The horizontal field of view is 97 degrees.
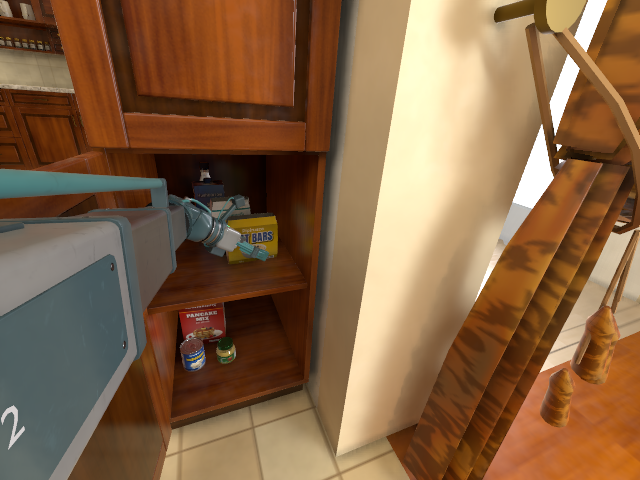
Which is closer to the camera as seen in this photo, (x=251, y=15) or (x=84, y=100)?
(x=84, y=100)

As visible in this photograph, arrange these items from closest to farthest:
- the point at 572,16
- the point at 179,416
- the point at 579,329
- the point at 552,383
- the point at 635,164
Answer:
the point at 572,16 → the point at 635,164 → the point at 552,383 → the point at 179,416 → the point at 579,329

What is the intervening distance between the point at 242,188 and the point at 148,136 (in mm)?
659

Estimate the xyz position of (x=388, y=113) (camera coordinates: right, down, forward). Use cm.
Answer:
(10.6, -19.5, 43.8)

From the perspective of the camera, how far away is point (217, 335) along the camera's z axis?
1.016 metres

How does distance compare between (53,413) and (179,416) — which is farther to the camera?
(179,416)

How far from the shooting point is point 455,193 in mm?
548

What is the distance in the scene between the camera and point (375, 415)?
0.798 meters

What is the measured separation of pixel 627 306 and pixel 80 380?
240.3cm

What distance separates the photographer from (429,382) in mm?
834

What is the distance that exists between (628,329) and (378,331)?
5.399 feet

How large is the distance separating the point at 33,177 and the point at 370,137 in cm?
43.8

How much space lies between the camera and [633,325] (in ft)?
4.797

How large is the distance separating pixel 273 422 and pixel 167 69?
95.6 cm

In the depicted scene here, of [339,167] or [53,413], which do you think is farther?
[339,167]

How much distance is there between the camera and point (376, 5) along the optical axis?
0.439m

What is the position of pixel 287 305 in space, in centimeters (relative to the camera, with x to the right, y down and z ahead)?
(-11.7, 23.6, 102.2)

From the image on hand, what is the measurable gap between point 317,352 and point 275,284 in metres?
0.281

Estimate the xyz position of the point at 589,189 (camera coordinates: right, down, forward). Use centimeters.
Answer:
(42.3, -7.9, 44.5)

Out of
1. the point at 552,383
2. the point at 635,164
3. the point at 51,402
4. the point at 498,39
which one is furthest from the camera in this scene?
the point at 552,383

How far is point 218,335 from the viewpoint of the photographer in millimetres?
1017

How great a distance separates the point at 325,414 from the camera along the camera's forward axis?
2.836 ft

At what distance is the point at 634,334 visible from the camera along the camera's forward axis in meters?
1.400
